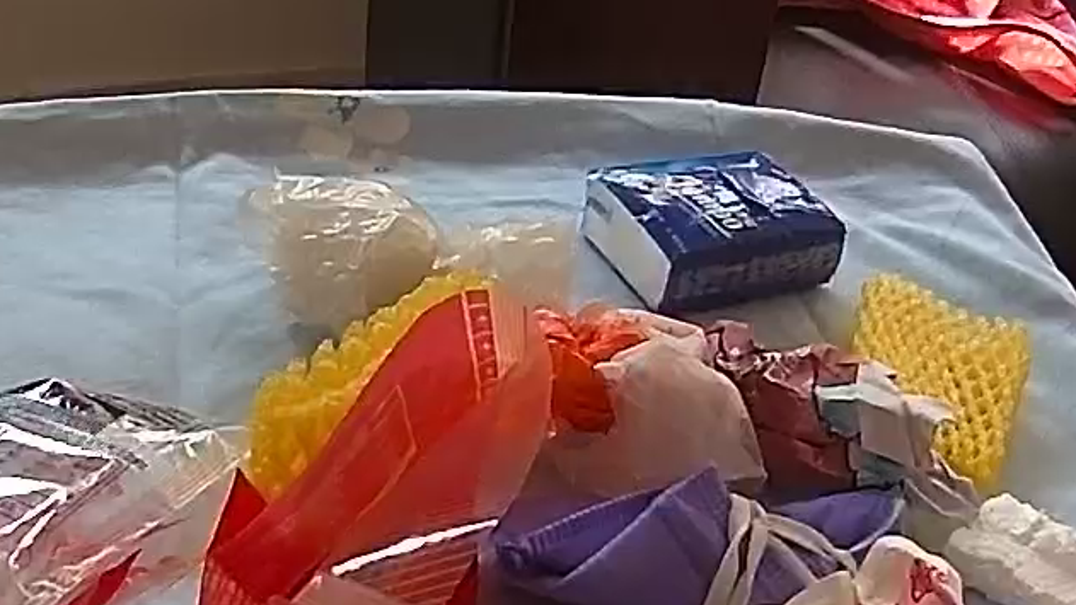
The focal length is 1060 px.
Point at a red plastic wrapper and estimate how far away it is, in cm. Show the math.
Pixel: (336, 587)
Opposite edges: (221, 517), (477, 577)
Size in the image = sqrt((477 - 221)**2 + (577 - 517)**2) = 263 px
Physical size ~ 4.2 cm
Distance = focal length * physical size / size in the image = 1060 * 4.2 / 263 = 16.9 cm
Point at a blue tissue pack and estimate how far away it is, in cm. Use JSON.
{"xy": [717, 225], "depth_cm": 31.8}
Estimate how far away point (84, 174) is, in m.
0.368
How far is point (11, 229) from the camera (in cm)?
34.4
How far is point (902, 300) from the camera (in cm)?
30.9
